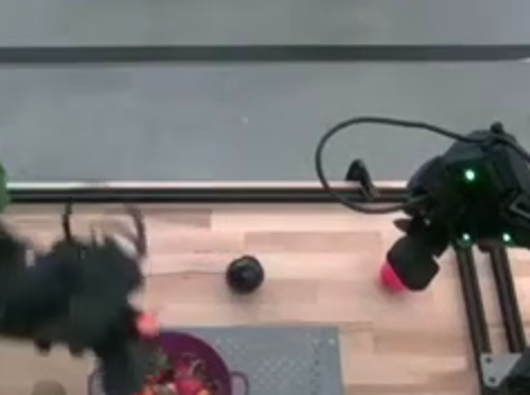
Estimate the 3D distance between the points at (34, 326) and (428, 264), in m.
0.49
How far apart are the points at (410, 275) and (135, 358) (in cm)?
37.8
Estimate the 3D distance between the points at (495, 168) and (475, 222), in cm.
8.5
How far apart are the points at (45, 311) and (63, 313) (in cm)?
1.6
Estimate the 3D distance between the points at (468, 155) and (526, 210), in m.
0.08
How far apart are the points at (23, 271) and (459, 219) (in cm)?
50.6
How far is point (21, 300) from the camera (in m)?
0.56
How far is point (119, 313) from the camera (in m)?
0.74
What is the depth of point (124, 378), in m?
0.63
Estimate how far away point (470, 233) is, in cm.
79.7
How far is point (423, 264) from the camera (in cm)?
83.4
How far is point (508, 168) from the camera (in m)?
0.71
